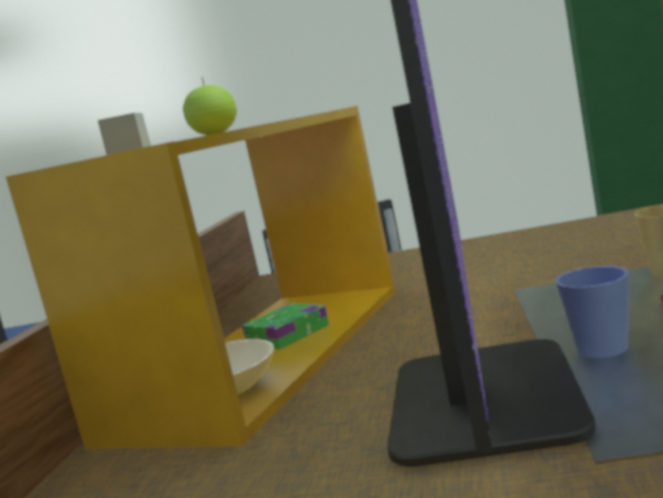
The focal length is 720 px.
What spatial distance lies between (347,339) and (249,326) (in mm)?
129

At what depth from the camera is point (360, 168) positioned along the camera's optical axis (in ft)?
3.523

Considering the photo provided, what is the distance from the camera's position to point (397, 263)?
4.288 feet

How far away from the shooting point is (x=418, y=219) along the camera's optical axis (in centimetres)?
61.3

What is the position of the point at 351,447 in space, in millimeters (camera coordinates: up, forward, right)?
(-175, 638, 17)

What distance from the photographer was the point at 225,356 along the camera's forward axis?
0.684 m

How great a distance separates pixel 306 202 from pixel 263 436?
0.489 meters

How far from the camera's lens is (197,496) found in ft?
2.022

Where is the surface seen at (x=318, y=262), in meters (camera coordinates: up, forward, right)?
(-0.022, 1.141, -0.020)

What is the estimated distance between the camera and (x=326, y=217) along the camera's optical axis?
111.6 centimetres

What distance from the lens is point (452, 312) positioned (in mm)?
349

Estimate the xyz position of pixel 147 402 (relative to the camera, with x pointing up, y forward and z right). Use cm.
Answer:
(-15.1, 72.4, -18.1)

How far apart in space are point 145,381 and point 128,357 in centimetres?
2.8

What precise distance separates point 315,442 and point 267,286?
713 mm

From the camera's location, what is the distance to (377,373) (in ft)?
2.621

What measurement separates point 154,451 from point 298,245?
484 millimetres

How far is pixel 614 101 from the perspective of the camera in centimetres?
248.0

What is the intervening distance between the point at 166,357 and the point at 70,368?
120mm
